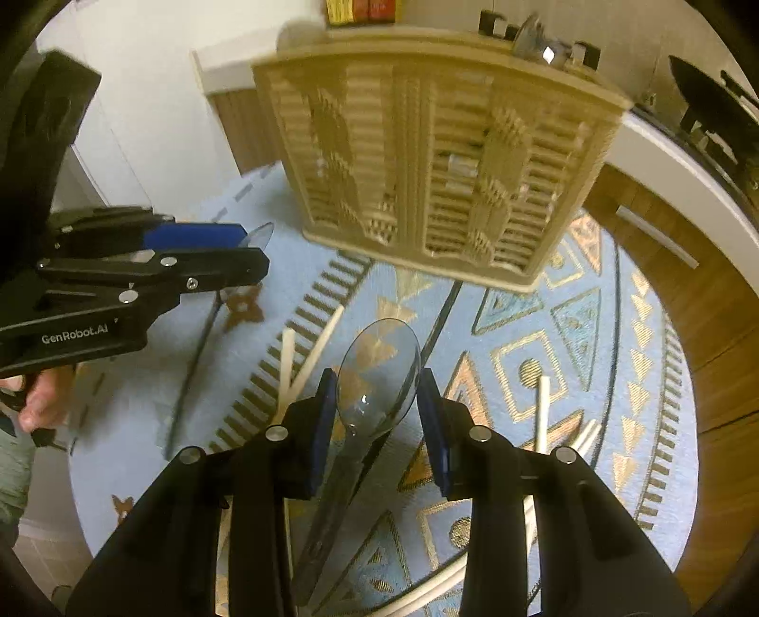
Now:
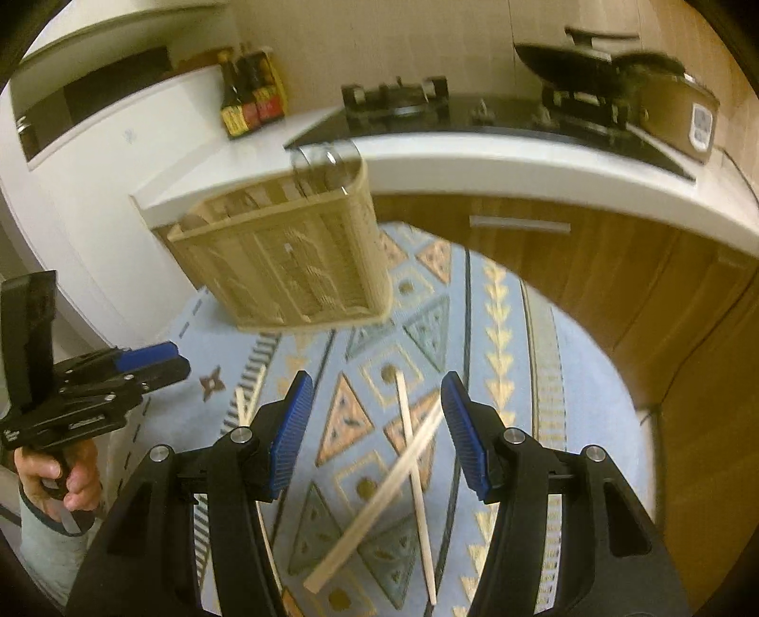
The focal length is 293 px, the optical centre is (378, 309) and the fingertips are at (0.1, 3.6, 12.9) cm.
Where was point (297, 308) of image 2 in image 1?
[425, 235]
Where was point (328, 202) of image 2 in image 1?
[599, 99]
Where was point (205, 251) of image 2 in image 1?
[310, 94]
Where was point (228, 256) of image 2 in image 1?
[355, 113]
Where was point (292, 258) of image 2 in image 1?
[475, 157]
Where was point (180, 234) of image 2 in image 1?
[274, 54]
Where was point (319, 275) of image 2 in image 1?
[500, 198]
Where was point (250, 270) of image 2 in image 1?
[382, 150]
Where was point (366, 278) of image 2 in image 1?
[552, 228]
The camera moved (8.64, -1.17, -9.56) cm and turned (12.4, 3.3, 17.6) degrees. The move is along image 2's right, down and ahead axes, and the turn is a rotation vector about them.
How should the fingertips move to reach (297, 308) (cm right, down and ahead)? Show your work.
Match in image 1: (425, 235)
Lens distortion: small
With the camera's turn undone = (425, 235) rotated by (-12.4, -3.3, -17.6) degrees = (393, 292)
Parallax in x = 393 - 297 = 96 px
Pixels from centre = 393 - 378 = 15 px
Depth = (focal length · move right - pixels from centre · move ahead) / parallax = (293 · 8.64 - 15 · (-9.56)) / 96 = (2531.52 - (-143.4)) / 96 = 2674.92 / 96 = 27.9 cm
Right of the camera ≈ -7.9 cm
Down from the camera ≈ 0.0 cm
Offset = (right, down, depth) - fingertips = (-7.9, 0.0, 27.9) - (0.1, 3.6, 12.9) = (-8.0, -3.6, 15.0) cm
If I closed now, would that point be between the fingertips? no
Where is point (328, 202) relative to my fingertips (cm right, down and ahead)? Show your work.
Match in image 1: (599, 99)
Lens distortion: too large to triangulate
Depth by eye ≈ 18.4 cm
Right of the camera ≈ -3.3 cm
Down from the camera ≈ -7.1 cm
Offset = (right, down, depth) - fingertips = (-3.3, -7.1, 18.4) - (0.1, 3.6, 12.9) = (-3.4, -10.7, 5.5) cm
If I closed now, would that point be between the fingertips? no
